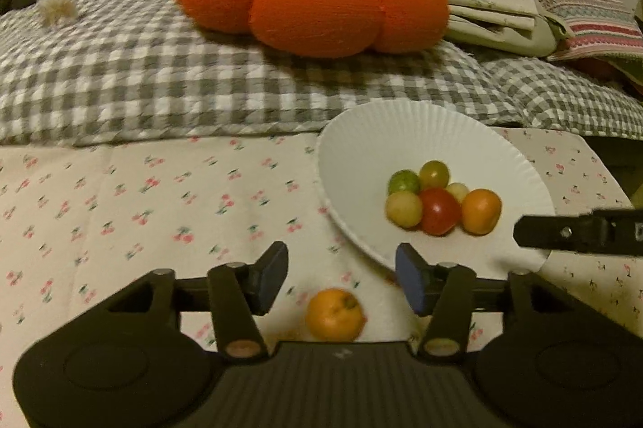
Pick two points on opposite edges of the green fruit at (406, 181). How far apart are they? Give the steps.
True size ≈ 2.5 cm
Opposite edges: (388, 182), (419, 181)
Apparent size = √((419 - 388)² + (182 - 181)²) = 31 px
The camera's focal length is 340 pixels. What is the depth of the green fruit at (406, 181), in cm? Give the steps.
Distance = focal length · true size / apparent size = 340 · 2.5 / 31 = 27.4 cm
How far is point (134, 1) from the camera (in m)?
0.439
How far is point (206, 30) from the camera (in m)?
0.338
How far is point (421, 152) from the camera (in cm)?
32.1
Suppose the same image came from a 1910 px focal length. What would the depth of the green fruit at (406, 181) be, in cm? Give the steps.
Distance = focal length · true size / apparent size = 1910 · 2.5 / 31 = 154.0 cm
